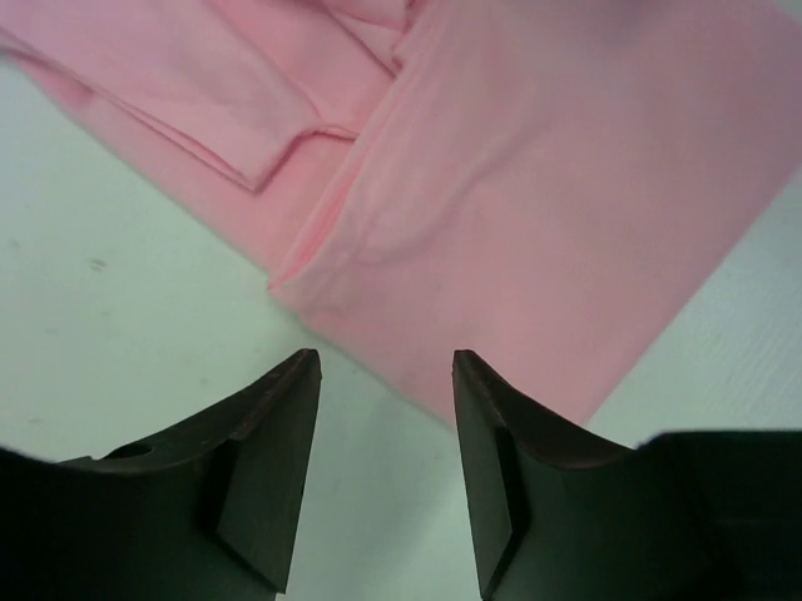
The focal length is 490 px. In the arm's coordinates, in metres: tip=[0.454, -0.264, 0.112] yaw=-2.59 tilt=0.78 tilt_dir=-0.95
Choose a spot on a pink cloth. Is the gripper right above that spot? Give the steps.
Pink cloth: at (514, 180)
Spot straight below the gripper: (409, 317)
Gap right in the image ~ 0.052 m
Gap up in the image ~ 0.068 m
Image right, in the arm's axes = (cos(yaw), sin(yaw)) = (cos(-2.59), sin(-2.59)) = (-0.852, -0.524)
Image up, in the arm's axes = (-sin(yaw), cos(yaw)) = (0.524, -0.852)
Move = gap right * image right + gap up * image up = 0.052 * (-0.852, -0.524) + 0.068 * (0.524, -0.852) = (-0.009, -0.085) m
Target = tip + move = (0.454, -0.264) + (-0.009, -0.085) = (0.445, -0.349) m
Length of the move = sqrt((-0.009)**2 + (-0.085)**2) = 0.085 m
Lined up (within 0.02 m)? 0.085 >= 0.02, so no
